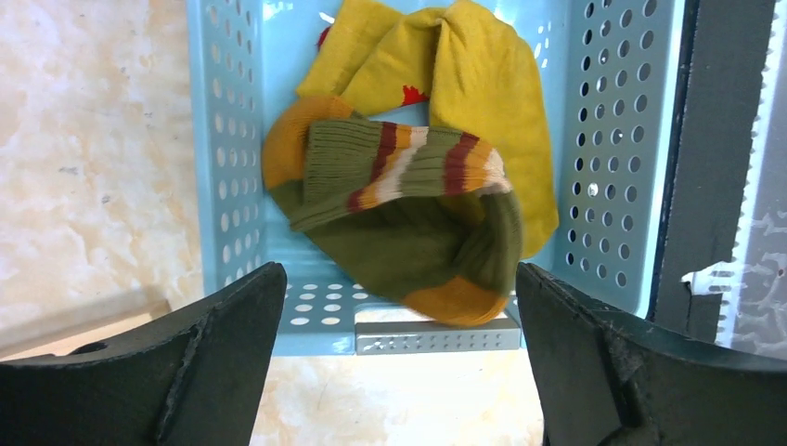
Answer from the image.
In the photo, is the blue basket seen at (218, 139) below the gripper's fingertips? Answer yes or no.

No.

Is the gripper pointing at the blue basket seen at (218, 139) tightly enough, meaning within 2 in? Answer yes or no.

no

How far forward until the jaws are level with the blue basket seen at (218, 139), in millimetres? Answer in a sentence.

Measured along the approach axis, the fingertips are short of the blue basket seen at (218, 139) by 60 mm.

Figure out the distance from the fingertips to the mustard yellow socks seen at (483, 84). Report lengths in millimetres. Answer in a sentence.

The mustard yellow socks seen at (483, 84) sits 133 mm from the gripper's fingertips.

